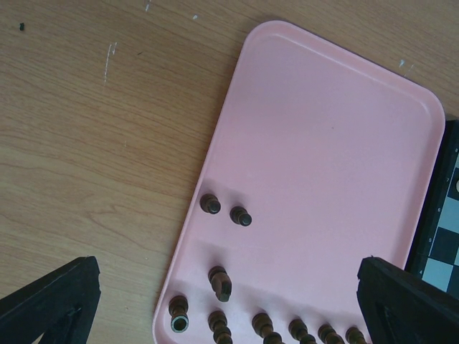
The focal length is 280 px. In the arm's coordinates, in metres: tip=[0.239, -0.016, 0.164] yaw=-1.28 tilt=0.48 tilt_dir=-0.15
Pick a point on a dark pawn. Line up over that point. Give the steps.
Dark pawn: pixel (239, 215)
Going straight down, the gripper lands at: (191, 214)
Gap right in the image ≈ 0.040 m
Gap up in the image ≈ 0.000 m
Image right, in the arm's axes = (cos(yaw), sin(yaw)) = (cos(-1.28), sin(-1.28)) = (0.287, -0.958)
Image up, in the arm's axes = (-sin(yaw), cos(yaw)) = (0.958, 0.287)
Move = gap right × image right + gap up × image up = 0.040 × (0.287, -0.958) + 0.000 × (0.958, 0.287) = (0.011, -0.038) m
Target = tip + move = (0.239, -0.016) + (0.011, -0.038) = (0.250, -0.054) m
Distance to move = √(0.011² + (-0.038)²) = 0.040 m
Lined up already (within 0.02 m)? 0.040 ≥ 0.02, so no
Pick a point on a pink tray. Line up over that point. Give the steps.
Pink tray: pixel (325, 141)
Going straight down, the gripper lands at: (191, 214)
Gap right in the image ≈ 0.128 m
Gap up in the image ≈ 0.065 m
Image right, in the arm's axes = (cos(yaw), sin(yaw)) = (cos(-1.28), sin(-1.28)) = (0.287, -0.958)
Image up, in the arm's axes = (-sin(yaw), cos(yaw)) = (0.958, 0.287)
Move = gap right × image right + gap up × image up = 0.128 × (0.287, -0.958) + 0.065 × (0.958, 0.287) = (0.099, -0.104) m
Target = tip + move = (0.239, -0.016) + (0.099, -0.104) = (0.338, -0.120) m
Distance to move = √(0.099² + (-0.104)²) = 0.144 m
Lined up already (within 0.02 m)? 0.144 ≥ 0.02, so no
